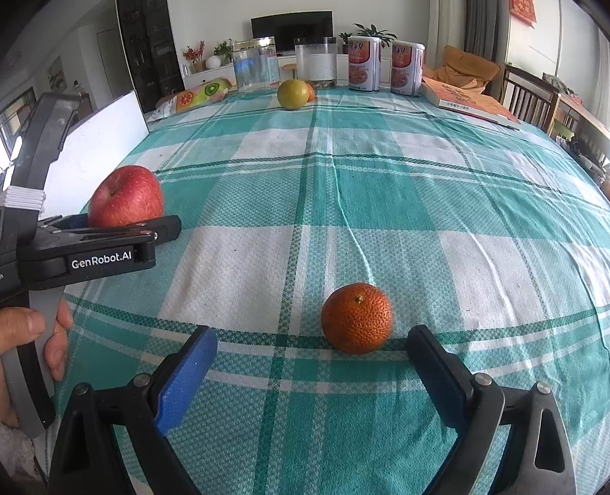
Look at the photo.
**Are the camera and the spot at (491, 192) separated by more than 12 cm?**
Yes

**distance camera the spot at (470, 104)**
33.0 cm.

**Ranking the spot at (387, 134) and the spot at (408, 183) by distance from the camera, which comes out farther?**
The spot at (387, 134) lies farther out.

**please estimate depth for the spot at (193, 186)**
Close to 21.4 cm.

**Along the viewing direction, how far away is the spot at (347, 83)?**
The spot at (347, 83) sits about 44.8 cm away.

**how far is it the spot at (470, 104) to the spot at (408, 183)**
Roughly 34.2 cm.

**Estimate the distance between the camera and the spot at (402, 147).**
23.6 cm from the camera.

